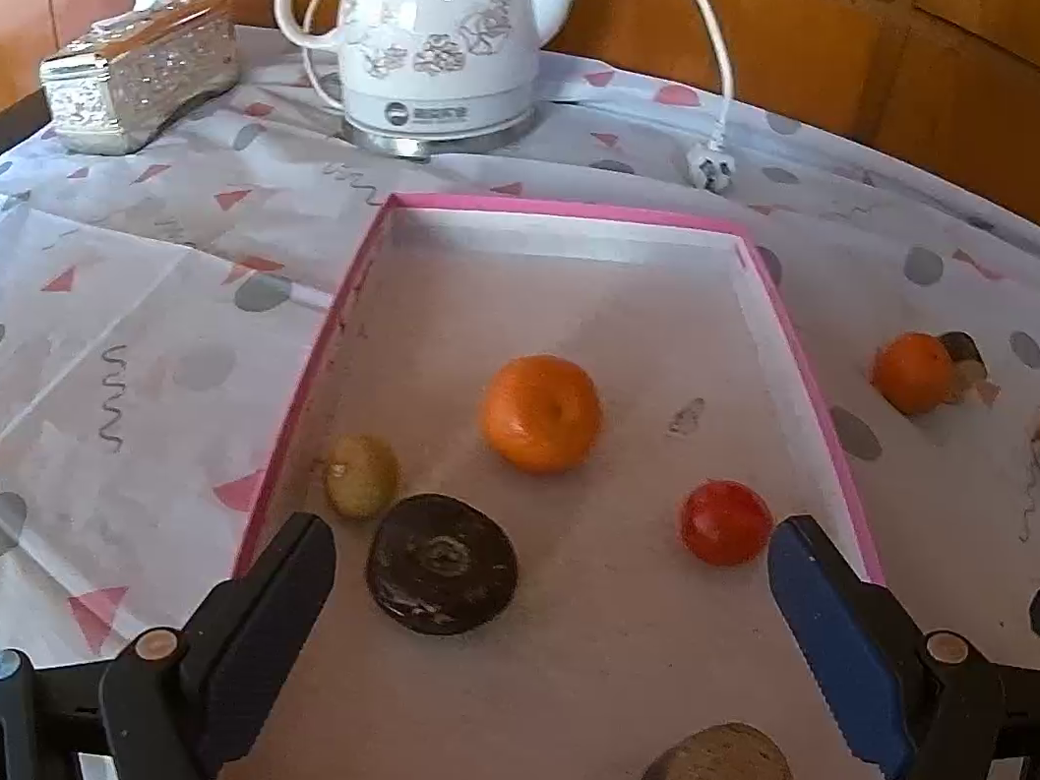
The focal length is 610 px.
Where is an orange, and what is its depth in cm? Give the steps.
Position in the image: (541, 411)
Edges: (487, 386), (595, 440)
Size in the image = √((595 − 487)² + (440 − 386)²) = 121 px
Real size ≈ 4.0 cm
Depth = focal length × real size ÷ size in the image = 610 × 4.0 ÷ 121 = 20.2 cm
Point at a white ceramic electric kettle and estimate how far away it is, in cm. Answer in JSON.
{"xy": [443, 16], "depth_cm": 33.4}
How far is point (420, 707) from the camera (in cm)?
14.5
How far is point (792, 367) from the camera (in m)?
0.23
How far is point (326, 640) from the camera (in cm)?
15.5
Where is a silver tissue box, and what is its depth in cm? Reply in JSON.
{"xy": [142, 65], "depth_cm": 37.1}
